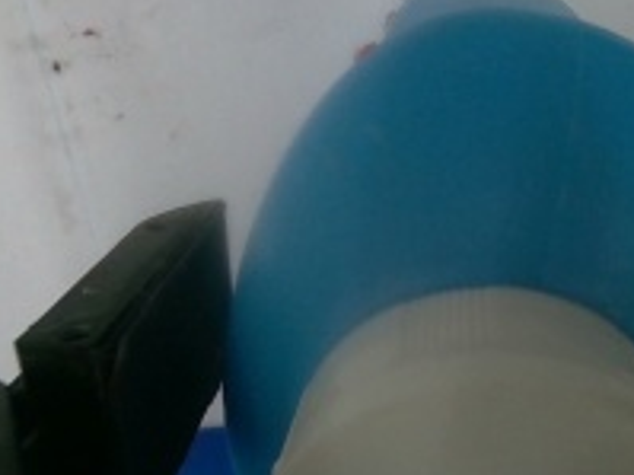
Prompt: Can you tell if the surface at (237,157) is more than 15 centimetres away from the camera? Return a boolean.
Response: True

Prompt: Along the viewing direction, how far away is the surface at (453,125)?
Response: ~7.2 centimetres.

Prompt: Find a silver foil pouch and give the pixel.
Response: Not in frame.

